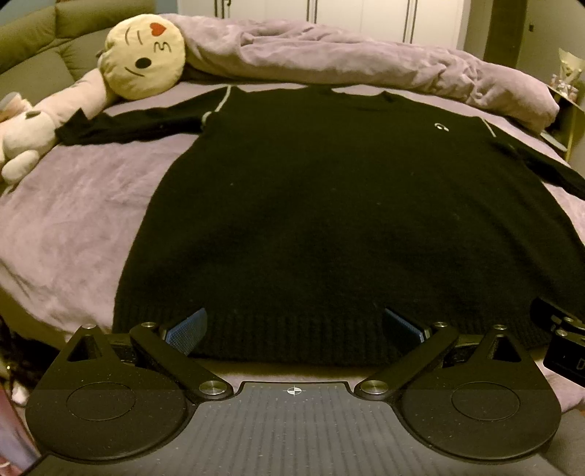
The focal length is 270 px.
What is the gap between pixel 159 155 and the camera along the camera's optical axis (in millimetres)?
366

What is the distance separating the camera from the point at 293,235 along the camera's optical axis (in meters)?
0.26

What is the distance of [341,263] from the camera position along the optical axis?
0.780ft

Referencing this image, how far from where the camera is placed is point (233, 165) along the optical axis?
1.062 ft

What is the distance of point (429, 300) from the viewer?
0.712ft

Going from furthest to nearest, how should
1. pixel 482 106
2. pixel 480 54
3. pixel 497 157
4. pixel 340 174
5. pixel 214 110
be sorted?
pixel 480 54, pixel 482 106, pixel 214 110, pixel 497 157, pixel 340 174

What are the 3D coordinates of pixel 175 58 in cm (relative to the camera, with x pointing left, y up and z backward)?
(35.0, 55.1, -62.7)

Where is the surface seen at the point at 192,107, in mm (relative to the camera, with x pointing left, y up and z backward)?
(219, 295, -516)

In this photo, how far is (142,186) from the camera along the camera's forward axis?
12.52 inches

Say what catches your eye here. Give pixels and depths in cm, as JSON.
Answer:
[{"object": "black sweater", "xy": [293, 205], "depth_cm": 28.1}]

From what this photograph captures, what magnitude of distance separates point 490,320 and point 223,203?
28.9cm

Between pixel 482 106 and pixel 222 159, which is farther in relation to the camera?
pixel 482 106

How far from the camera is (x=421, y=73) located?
24.89 inches

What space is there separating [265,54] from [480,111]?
65.8 centimetres

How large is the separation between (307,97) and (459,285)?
491 mm

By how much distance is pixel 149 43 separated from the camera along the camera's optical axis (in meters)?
0.55

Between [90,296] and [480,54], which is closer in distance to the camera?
[90,296]

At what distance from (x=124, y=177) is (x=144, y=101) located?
442 mm
